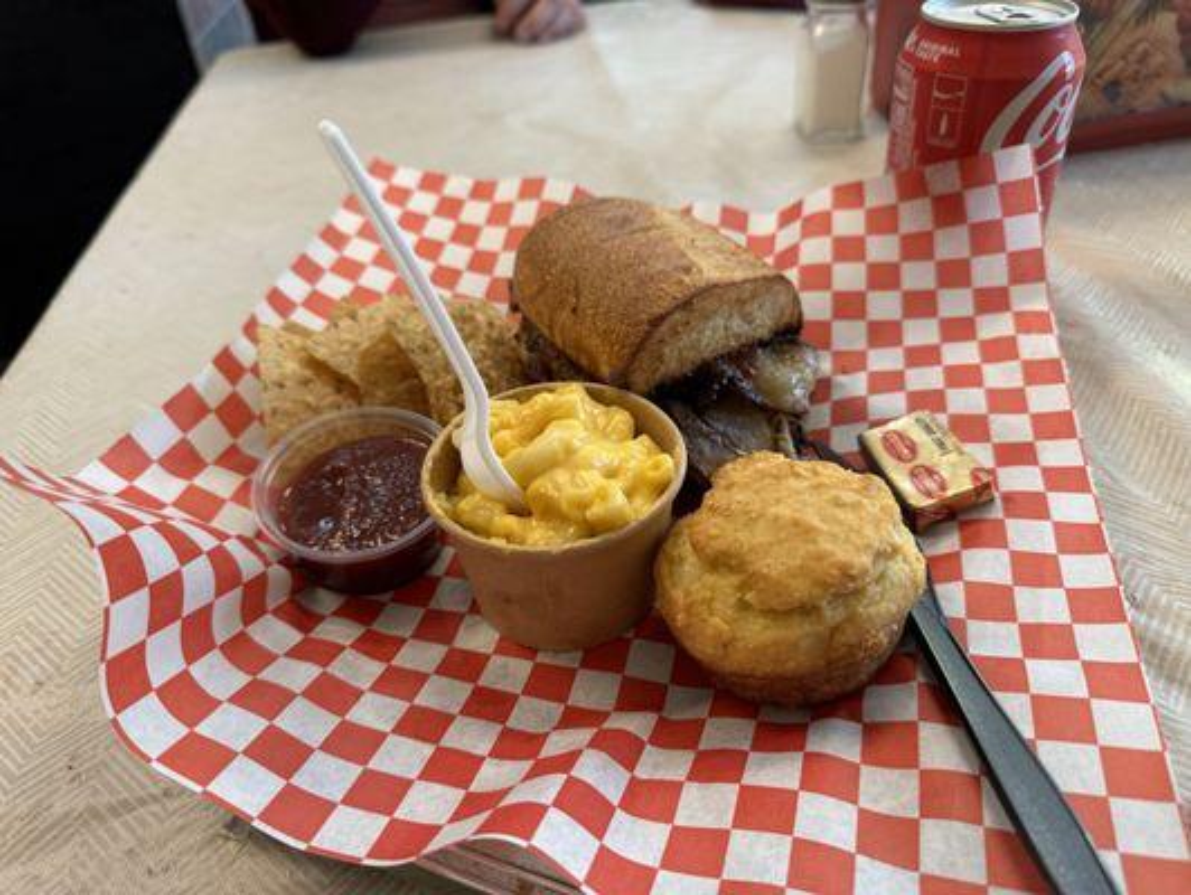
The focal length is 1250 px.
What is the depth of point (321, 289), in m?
0.525
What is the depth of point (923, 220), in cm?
45.5
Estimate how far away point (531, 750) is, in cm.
34.6
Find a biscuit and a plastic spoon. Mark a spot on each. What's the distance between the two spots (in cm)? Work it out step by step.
Biscuit: pixel (791, 578), depth ≈ 32.7 cm
Plastic spoon: pixel (439, 327), depth ≈ 35.6 cm
Difference across the image ≈ 11.7 cm
Depth difference = 35.6 − 32.7 = 2.9 cm
Straight-line distance = √(difference across the image² + depth difference²) = √(11.7² + 2.9²) = 12.1 cm
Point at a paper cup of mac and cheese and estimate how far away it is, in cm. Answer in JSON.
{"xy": [569, 569], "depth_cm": 35.2}
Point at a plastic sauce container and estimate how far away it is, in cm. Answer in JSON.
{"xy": [350, 497], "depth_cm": 41.1}
